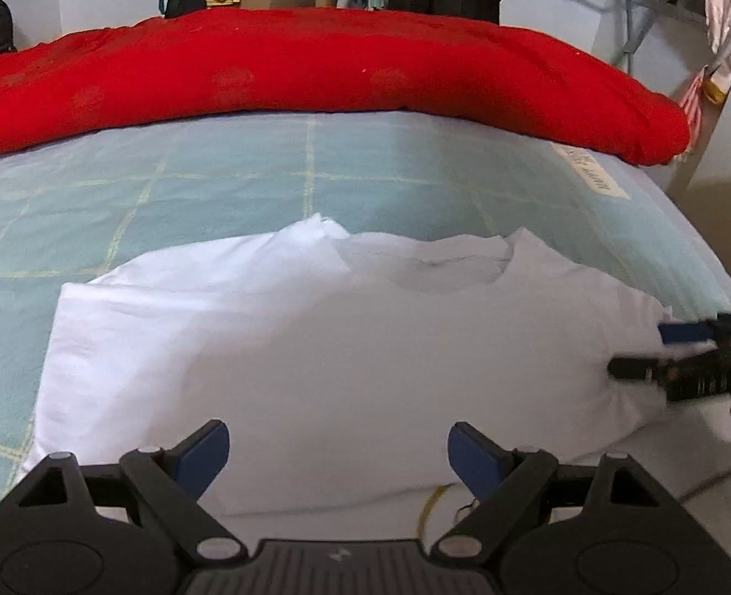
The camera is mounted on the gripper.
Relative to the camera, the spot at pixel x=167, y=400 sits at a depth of 7.7 in.
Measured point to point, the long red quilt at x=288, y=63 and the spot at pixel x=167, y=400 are 17.5 in apart.
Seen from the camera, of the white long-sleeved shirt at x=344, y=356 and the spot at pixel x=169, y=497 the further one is the white long-sleeved shirt at x=344, y=356.
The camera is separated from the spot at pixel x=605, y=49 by 69.2 in.
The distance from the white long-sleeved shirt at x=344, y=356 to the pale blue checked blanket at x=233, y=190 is 8.2 in.
